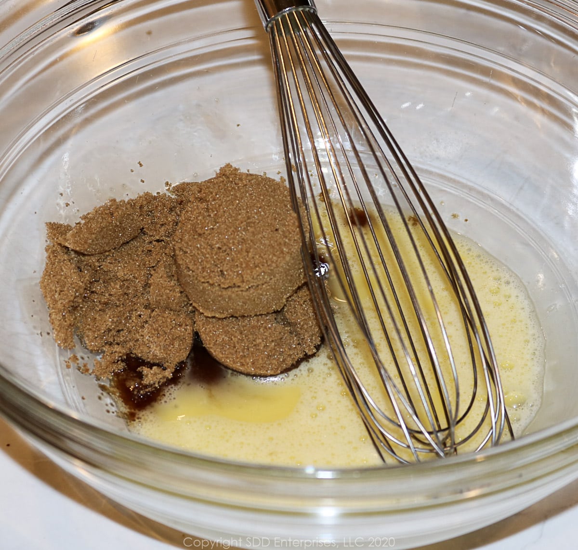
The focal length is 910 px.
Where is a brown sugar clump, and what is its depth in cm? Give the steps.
Position in the image: (172, 260)
Endpoints: (45, 297), (301, 269)
Apparent span = √((301 - 45)² + (297 - 269)²) = 258 px
Real span ≈ 10.5 cm
Distance = focal length · real span / apparent span = 910 · 10.5 / 258 = 37.0 cm
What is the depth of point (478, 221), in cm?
43.0
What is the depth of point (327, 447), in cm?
36.0
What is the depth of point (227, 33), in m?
0.433
